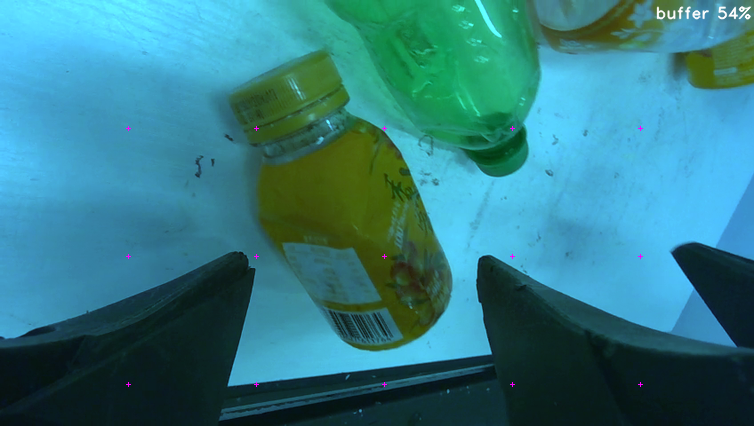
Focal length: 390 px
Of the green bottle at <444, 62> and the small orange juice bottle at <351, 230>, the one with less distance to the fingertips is the small orange juice bottle.
